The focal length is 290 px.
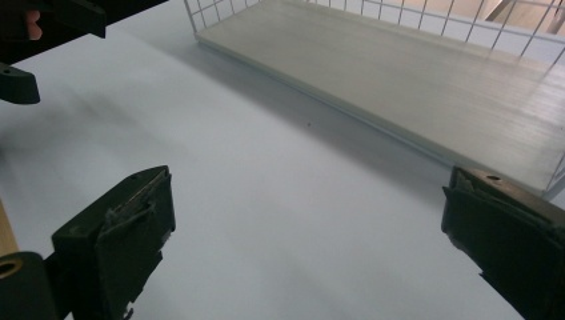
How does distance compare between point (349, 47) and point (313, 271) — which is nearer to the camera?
point (313, 271)

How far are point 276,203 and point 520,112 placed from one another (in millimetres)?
204

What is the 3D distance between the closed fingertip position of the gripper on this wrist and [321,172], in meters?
0.118

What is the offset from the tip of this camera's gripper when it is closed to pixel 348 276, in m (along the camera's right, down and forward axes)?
(0.032, 0.064, 0.063)

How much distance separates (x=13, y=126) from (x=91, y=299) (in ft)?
1.161

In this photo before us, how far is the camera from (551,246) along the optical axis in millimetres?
60

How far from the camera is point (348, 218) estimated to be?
0.201 meters

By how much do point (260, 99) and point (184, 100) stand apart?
0.272ft

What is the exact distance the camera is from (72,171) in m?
0.256

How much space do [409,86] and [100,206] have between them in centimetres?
26.2

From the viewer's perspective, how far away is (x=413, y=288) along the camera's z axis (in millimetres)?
167

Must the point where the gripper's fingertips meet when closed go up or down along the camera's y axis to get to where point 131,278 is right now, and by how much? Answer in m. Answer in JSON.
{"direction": "down", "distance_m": 0.021}

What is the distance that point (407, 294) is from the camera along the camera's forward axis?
0.165m

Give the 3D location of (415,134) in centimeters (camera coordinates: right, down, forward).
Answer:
(10.3, -2.0, 22.3)

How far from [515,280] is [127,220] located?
0.093 m

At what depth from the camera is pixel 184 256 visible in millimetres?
195

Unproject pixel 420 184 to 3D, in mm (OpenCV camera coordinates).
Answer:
(101, 18, 211)

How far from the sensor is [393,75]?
10.82 inches

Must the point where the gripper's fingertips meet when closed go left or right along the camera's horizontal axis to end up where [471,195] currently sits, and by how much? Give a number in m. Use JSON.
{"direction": "right", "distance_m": 0.043}

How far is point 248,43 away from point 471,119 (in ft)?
0.815

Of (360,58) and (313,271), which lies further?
(360,58)

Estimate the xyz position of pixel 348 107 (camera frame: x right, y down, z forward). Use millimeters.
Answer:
(59, -46, 256)

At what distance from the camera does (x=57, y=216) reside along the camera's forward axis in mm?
225

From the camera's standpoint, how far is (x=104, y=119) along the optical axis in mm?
301

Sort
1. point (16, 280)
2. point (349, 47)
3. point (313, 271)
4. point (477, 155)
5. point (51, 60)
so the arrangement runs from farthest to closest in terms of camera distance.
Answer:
point (51, 60) → point (349, 47) → point (477, 155) → point (313, 271) → point (16, 280)

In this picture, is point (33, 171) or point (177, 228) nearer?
point (177, 228)

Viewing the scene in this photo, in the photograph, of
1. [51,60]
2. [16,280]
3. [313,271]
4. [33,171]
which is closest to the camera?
[16,280]
